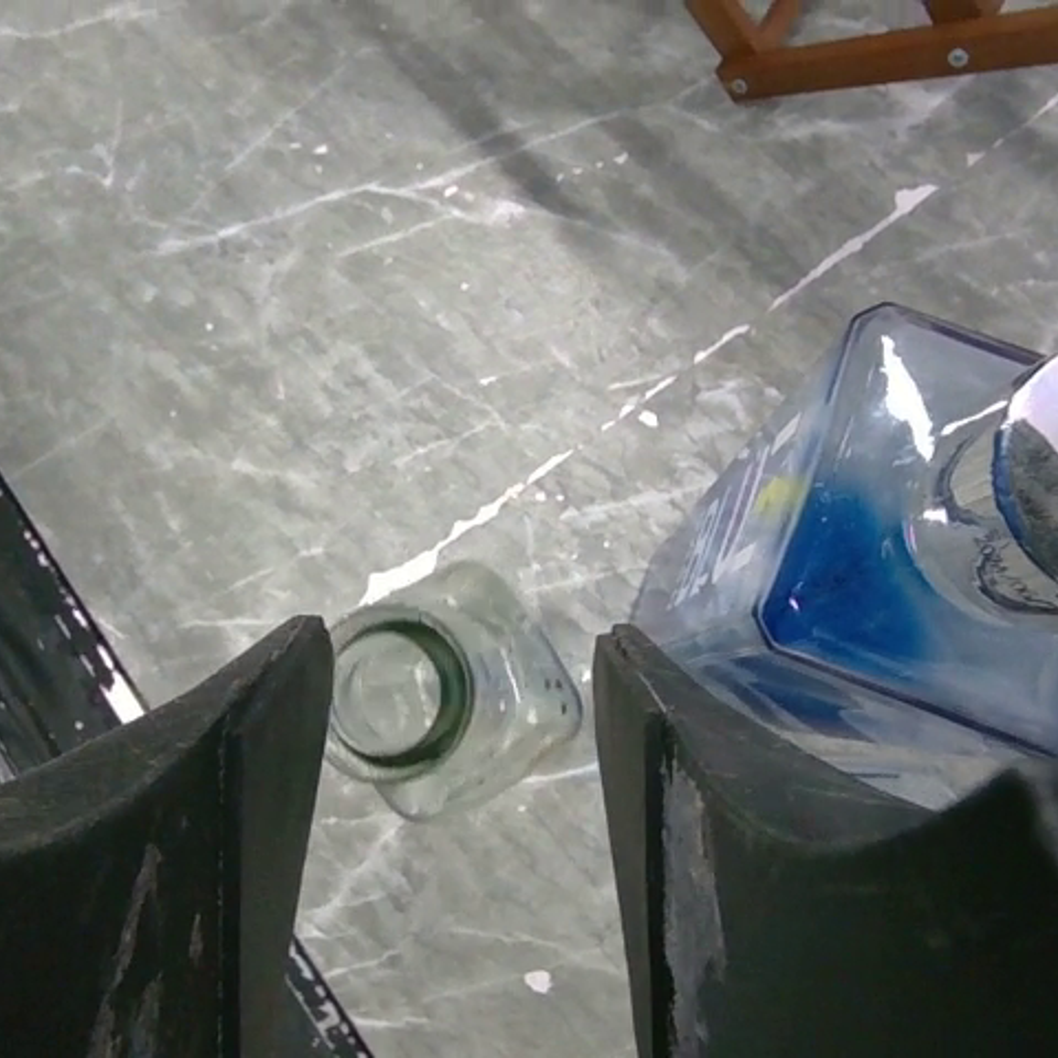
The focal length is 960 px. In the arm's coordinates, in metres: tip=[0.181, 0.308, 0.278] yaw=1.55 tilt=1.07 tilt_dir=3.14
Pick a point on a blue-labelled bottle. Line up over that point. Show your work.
Blue-labelled bottle: at (997, 501)
Going straight down, the gripper lands at: (510, 694)
Gap right in the picture ≈ 0.067 m
Gap up in the picture ≈ 0.013 m
Picture right, in the arm's axes = (cos(yaw), sin(yaw)) = (cos(1.55), sin(1.55)) = (0.021, 1.000)
Picture up, in the arm's axes = (-sin(yaw), cos(yaw)) = (-1.000, 0.021)
Move = gap right × picture right + gap up × picture up = 0.067 × (0.021, 1.000) + 0.013 × (-1.000, 0.021) = (-0.012, 0.067) m
New position = tip + move = (0.181, 0.308) + (-0.012, 0.067) = (0.169, 0.375) m
Length of the move = √((-0.012)² + 0.067²) = 0.068 m
Lined up before moving (within 0.02 m)? 0.068 ≥ 0.02, so no
